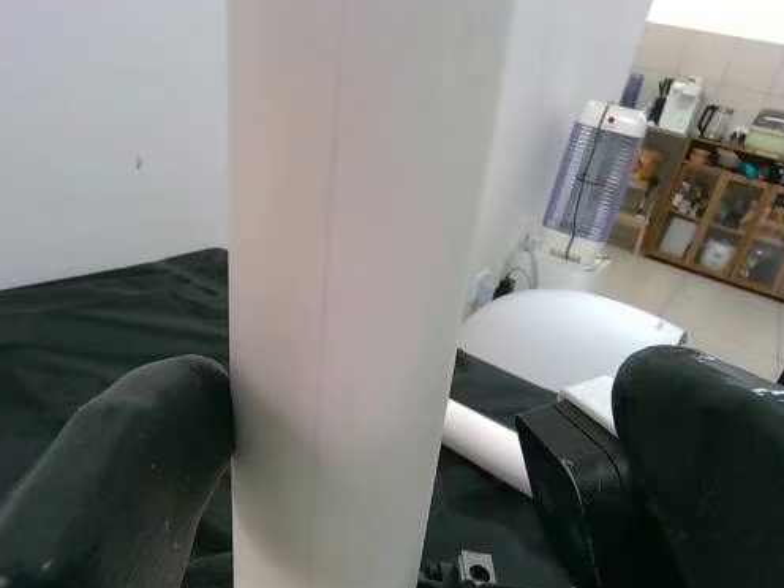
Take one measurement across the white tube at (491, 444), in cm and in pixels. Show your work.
Physical size ≈ 3.6 cm
Opposite edges: (480, 465), (502, 427)
Size in pixels = √((502 − 480)² + (465 − 427)²) = 44 px
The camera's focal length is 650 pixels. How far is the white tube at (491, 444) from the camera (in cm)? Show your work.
Depth = focal length × physical size / size in pixels = 650 × 3.6 / 44 = 53.2 cm
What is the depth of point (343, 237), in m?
0.077
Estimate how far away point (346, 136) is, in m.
0.072
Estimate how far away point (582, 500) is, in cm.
13.9
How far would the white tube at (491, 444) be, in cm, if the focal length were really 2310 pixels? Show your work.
Depth = focal length × physical size / size in pixels = 2310 × 3.6 / 44 = 189.0 cm
